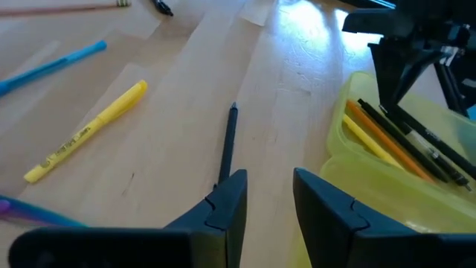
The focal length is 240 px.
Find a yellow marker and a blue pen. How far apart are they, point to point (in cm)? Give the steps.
Yellow marker: pixel (354, 127), depth ≈ 30.6 cm
Blue pen: pixel (15, 82), depth ≈ 24.5 cm
Difference across the image ≈ 37.9 cm
Depth difference = 30.6 - 24.5 = 6.1 cm
Distance = √(difference across the image² + depth difference²) = √(37.9² + 6.1²) = 38.4 cm
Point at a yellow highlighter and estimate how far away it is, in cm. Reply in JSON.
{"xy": [131, 97], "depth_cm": 25.7}
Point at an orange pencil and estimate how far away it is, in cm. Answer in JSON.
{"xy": [405, 159], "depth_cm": 29.8}
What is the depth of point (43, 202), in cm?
19.7
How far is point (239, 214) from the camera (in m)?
0.077
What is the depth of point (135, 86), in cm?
26.3
